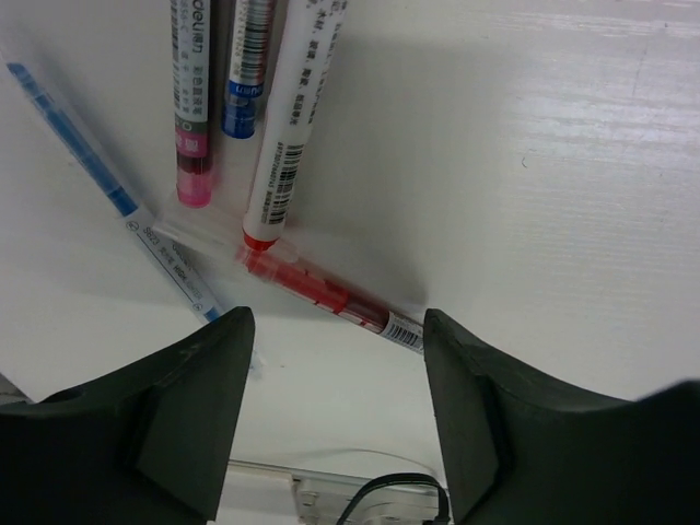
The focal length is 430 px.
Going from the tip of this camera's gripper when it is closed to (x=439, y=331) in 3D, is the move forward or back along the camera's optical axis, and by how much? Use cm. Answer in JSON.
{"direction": "back", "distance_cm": 2.6}

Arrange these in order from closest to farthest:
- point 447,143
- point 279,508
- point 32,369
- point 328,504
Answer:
1. point 447,143
2. point 32,369
3. point 328,504
4. point 279,508

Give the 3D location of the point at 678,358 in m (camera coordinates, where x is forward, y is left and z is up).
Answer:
(0.157, -0.121, -0.033)

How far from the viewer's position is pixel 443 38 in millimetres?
90

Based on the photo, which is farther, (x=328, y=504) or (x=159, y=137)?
(x=328, y=504)

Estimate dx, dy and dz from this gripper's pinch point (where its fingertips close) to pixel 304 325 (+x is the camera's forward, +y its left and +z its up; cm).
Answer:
(2.3, 1.4, -0.7)

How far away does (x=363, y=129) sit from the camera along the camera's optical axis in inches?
4.23

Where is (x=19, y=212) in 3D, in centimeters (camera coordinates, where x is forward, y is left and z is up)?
(14.6, 11.5, 1.9)

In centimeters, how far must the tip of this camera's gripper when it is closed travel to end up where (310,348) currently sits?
4.1

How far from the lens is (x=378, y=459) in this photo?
271 mm

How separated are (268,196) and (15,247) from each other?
11.6 cm

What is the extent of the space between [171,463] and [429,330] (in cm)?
8.4

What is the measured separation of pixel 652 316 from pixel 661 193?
2.11 inches

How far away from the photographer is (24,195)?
139 millimetres

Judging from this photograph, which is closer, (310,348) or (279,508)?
(310,348)

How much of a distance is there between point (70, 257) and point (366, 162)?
122 mm

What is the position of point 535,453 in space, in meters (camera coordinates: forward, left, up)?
(0.061, -0.026, -0.026)

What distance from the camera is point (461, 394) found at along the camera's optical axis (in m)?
0.100

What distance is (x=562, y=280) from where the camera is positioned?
0.446 ft

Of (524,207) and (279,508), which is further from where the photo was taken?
(279,508)

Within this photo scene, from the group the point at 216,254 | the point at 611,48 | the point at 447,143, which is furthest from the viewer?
the point at 216,254

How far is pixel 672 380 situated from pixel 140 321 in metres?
0.221

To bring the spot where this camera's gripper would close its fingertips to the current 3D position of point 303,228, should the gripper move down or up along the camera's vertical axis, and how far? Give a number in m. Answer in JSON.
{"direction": "up", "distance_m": 0.029}

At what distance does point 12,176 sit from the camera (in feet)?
0.439

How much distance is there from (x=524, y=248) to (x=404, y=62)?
0.217 feet

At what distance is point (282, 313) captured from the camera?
0.553ft

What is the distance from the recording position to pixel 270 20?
0.086 meters
